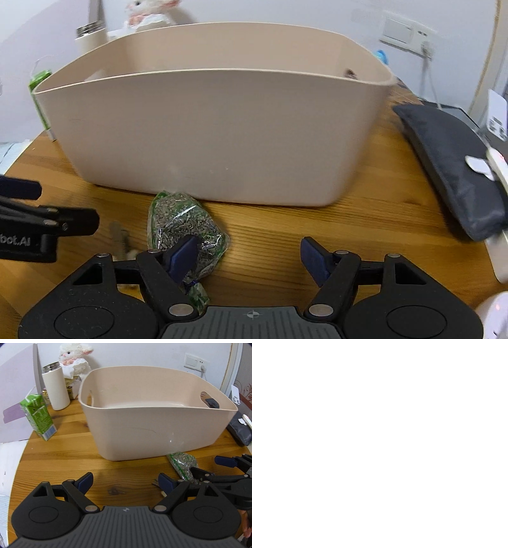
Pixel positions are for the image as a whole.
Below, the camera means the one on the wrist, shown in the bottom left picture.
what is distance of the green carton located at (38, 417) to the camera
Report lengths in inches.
Around 7.7 inches.

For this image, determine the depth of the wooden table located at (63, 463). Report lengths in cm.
Around 20.6 centimetres.

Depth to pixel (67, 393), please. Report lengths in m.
Around 0.320 metres.

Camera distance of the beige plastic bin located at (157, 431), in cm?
Around 14.6 centimetres.

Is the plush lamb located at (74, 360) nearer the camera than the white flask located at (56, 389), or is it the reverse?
The white flask.

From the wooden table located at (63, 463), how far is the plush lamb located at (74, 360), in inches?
Around 16.2 inches.

